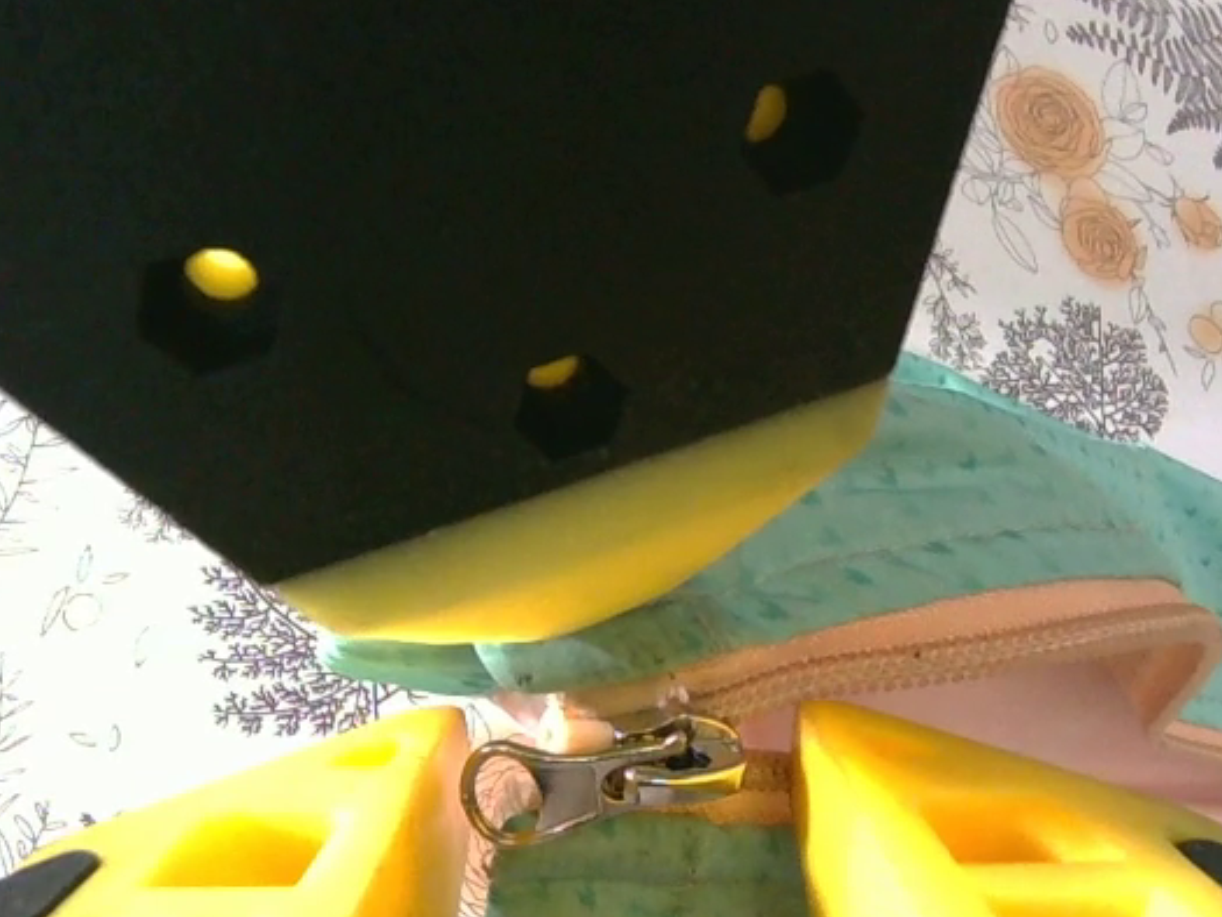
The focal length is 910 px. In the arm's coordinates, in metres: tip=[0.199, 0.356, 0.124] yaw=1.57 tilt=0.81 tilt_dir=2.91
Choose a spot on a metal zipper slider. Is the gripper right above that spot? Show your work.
Metal zipper slider: at (685, 757)
Where the gripper would land: (632, 748)
Error right in the picture ≈ 0.002 m
Error up in the picture ≈ 0.000 m
Picture right, in the arm's axes = (cos(yaw), sin(yaw)) = (cos(1.57), sin(1.57)) = (0.001, 1.000)
Picture up, in the arm's axes = (-sin(yaw), cos(yaw)) = (-1.000, 0.001)
Move = error right × picture right + error up × picture up = 0.002 × (0.001, 1.000) + 0.000 × (-1.000, 0.001) = (0.000, 0.002) m
Goal = tip + move = (0.199, 0.356) + (0.000, 0.002) = (0.199, 0.358) m
Length of the move = √(0.000² + 0.002²) = 0.002 m
Lined up (within 0.02 m)? 0.002 < 0.02, so yes
